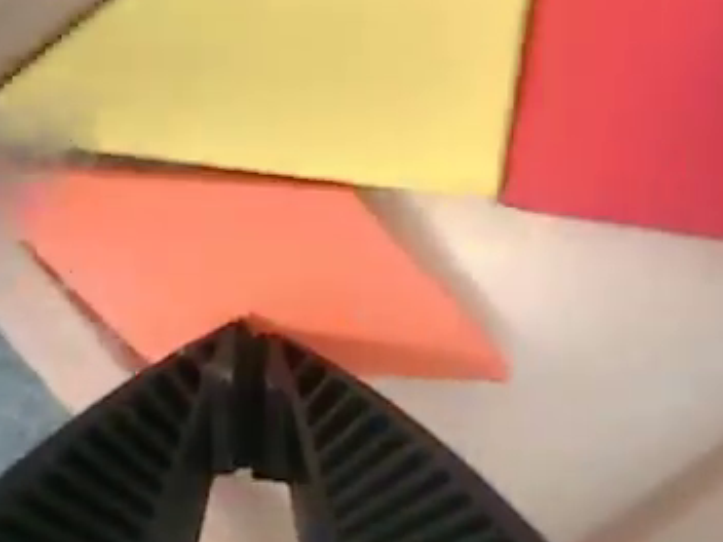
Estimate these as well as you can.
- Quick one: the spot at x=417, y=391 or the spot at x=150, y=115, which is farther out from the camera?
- The spot at x=417, y=391 is the more distant one.
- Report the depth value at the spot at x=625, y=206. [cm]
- About 12.4 centimeters from the camera.
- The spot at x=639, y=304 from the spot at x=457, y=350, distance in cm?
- I'd say 2.8 centimeters.
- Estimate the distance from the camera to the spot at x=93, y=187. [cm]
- Close to 11.8 centimeters.
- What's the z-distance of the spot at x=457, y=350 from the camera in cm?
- The camera is 12.9 centimeters from the spot at x=457, y=350.
